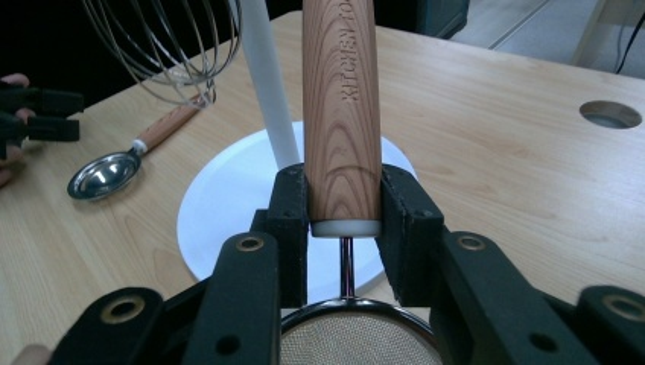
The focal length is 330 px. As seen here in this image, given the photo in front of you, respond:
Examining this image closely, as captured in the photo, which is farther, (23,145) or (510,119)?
(23,145)

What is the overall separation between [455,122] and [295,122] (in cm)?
16.9

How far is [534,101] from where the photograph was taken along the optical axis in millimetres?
354

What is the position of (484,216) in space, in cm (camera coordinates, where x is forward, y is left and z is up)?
(25.9, -12.8, -2.7)

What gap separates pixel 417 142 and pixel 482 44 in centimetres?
185.9

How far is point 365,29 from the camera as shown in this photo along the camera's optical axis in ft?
0.36

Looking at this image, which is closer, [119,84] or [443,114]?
[443,114]

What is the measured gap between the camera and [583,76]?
37.4 cm

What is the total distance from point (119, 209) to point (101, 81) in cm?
93.2

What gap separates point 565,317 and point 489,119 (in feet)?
1.05

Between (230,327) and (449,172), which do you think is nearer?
(230,327)

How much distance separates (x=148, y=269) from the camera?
263mm

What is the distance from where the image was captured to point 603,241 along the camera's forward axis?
0.23m

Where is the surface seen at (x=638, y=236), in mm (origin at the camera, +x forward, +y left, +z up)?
(232, -223, -38)

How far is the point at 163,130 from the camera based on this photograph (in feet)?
1.24

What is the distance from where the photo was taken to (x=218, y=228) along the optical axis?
0.27 meters

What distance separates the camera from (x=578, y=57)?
1.27 meters
